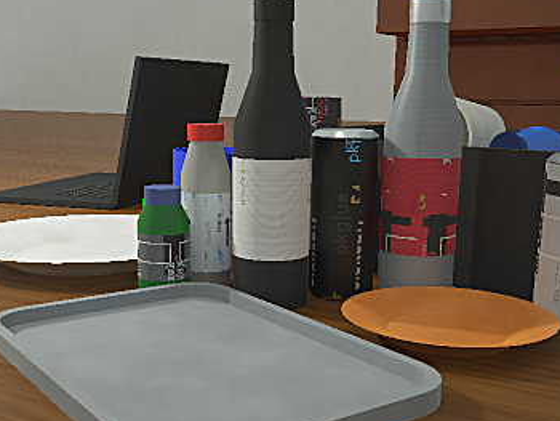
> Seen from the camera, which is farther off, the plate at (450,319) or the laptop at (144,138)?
the laptop
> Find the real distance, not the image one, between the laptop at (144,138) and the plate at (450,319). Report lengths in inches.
25.1 inches
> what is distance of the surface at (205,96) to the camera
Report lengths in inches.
49.5 inches
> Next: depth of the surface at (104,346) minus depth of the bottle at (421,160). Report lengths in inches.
-3.9 inches
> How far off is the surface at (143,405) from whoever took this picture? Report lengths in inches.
15.7 inches
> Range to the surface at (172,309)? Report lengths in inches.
22.7 inches
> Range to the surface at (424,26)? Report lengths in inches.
23.3 inches
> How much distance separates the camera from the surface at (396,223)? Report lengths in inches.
23.9 inches
